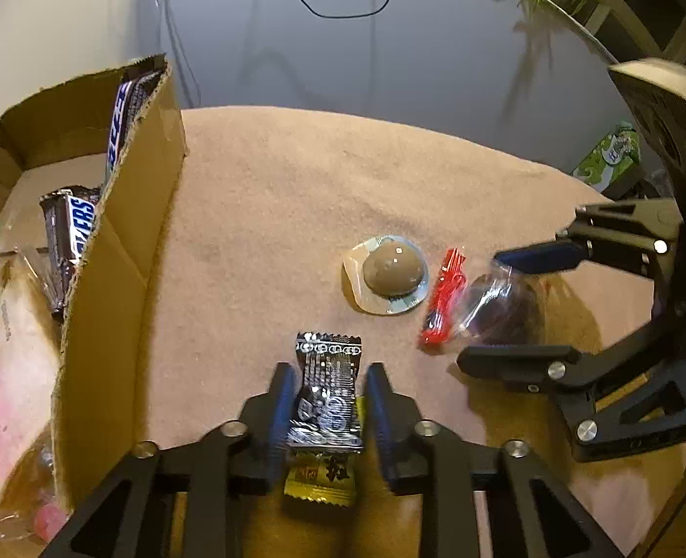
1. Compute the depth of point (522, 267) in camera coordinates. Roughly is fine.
approx. 15 centimeters
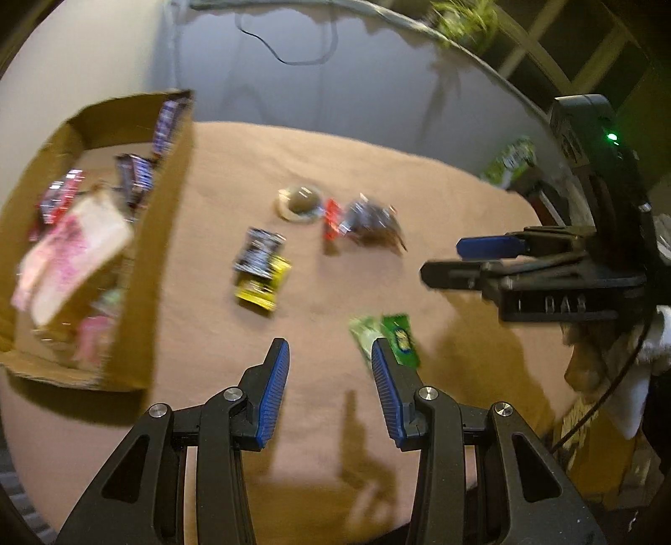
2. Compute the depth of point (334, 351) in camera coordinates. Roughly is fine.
approx. 18 centimeters
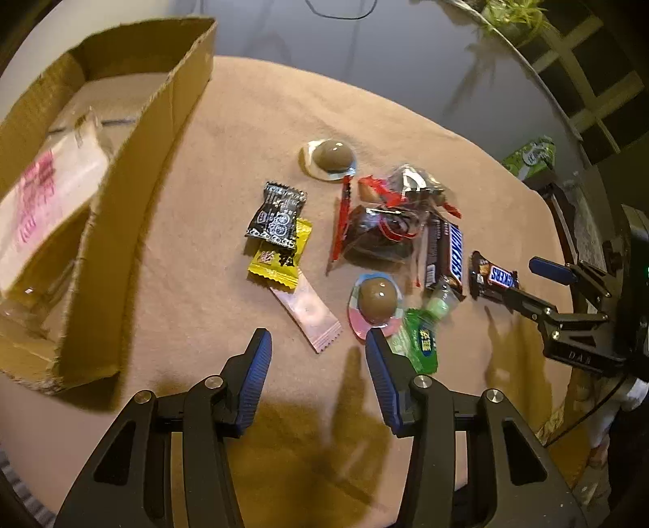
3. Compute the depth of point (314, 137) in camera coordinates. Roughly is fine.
approx. 18 centimeters
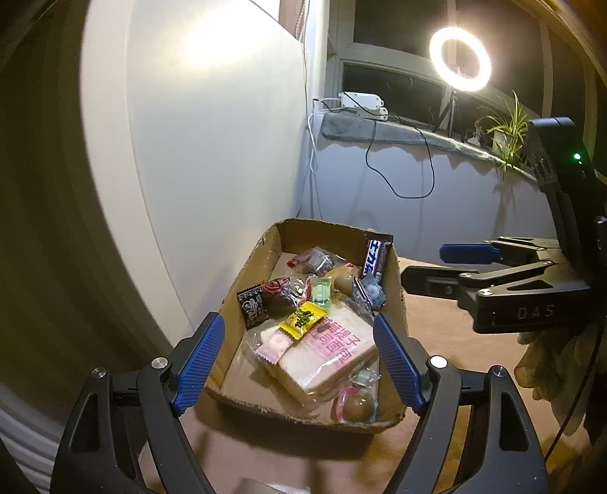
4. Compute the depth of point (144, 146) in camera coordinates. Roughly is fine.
approx. 13 centimeters
